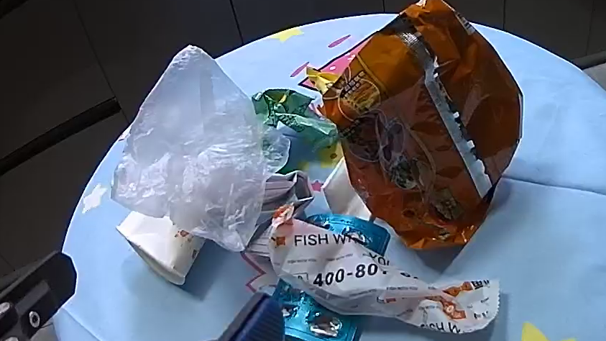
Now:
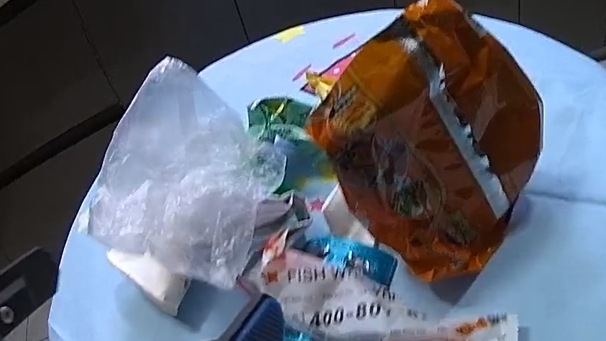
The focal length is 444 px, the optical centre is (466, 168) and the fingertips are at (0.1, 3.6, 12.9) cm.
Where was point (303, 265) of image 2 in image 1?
[307, 231]
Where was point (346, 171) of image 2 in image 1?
[352, 144]
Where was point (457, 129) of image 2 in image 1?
[447, 115]
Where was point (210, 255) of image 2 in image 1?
[223, 221]
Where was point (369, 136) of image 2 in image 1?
[373, 114]
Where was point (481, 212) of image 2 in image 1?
[466, 191]
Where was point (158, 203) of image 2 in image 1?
[178, 173]
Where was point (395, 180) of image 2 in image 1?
[392, 156]
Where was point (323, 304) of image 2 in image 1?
[325, 266]
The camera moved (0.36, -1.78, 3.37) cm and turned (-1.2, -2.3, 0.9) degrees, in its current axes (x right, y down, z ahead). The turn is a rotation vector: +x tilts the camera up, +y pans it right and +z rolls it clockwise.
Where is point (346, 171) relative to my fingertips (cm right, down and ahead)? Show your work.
In image 1: (352, 144)
Lens distortion: small
Corrected for the turn = (352, 144) rotated by (1.2, 2.3, -0.9) degrees = (370, 137)
Shift in y = 137 − 171 = -34 px
Pixels from centre = 137 − 168 = -31 px
Depth = (focal length × move down − pixels from centre × move ahead) ÷ shift = (444 × (-1.78) − (-31) × 3.37) ÷ (-34) = (-790.32 − (-104.47)) ÷ (-34) = -685.85 ÷ (-34) = 20.2 cm
Right of the camera ≈ -5.6 cm
Down from the camera ≈ 0.2 cm
Offset = (right, down, depth) − fingertips = (-5.6, 0.2, 20.2) − (0.1, 3.6, 12.9) = (-5.7, -3.4, 7.3) cm
Between the fingers? no
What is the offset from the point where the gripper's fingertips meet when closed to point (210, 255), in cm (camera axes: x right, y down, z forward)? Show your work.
In image 1: (223, 221)
Lens distortion: too large to triangulate
Depth ≈ 20.5 cm
Right of the camera ≈ -13.7 cm
Down from the camera ≈ 4.7 cm
Offset = (right, down, depth) − fingertips = (-13.7, 4.7, 20.5) − (0.1, 3.6, 12.9) = (-13.8, 1.1, 7.6) cm
Between the fingers? no
